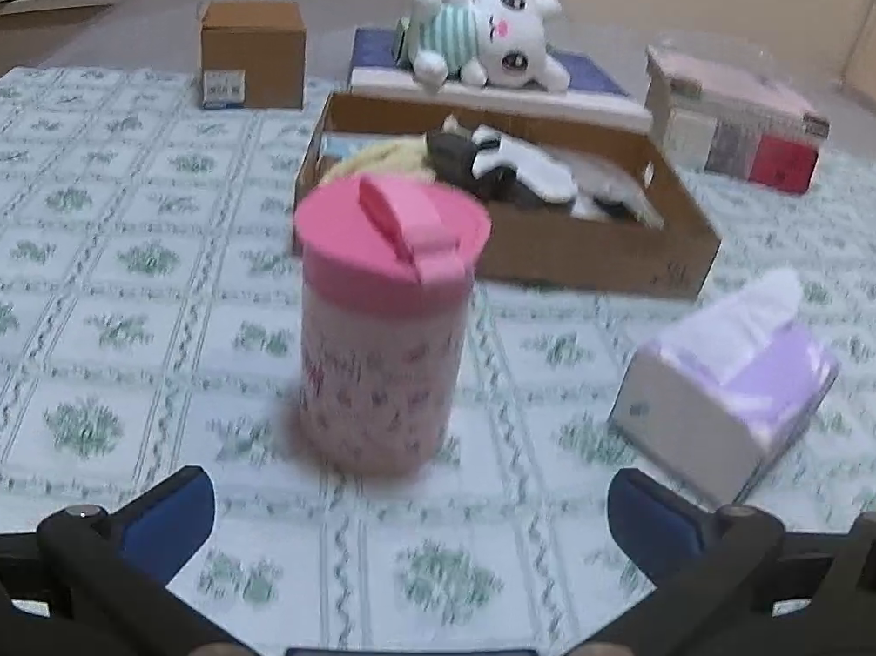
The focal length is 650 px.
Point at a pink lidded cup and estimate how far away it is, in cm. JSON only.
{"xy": [381, 324], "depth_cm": 28.6}
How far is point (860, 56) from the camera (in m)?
1.492
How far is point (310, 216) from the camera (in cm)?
29.4
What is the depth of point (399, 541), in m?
0.312
